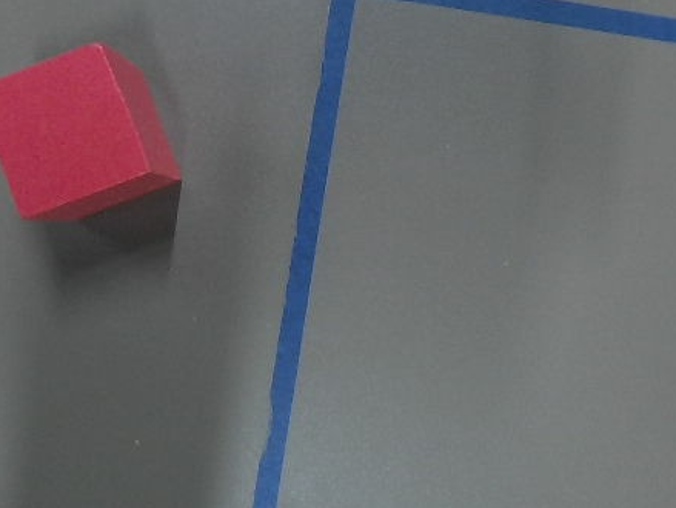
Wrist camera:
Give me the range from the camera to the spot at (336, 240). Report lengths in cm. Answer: about 30.6 centimeters
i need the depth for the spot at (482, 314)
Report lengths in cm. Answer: about 30.9 centimeters
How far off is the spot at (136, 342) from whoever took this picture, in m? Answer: about 0.308 meters
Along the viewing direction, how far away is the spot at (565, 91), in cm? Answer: about 30.3 centimeters
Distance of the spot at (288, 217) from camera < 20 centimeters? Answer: no
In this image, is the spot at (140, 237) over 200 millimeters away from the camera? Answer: yes
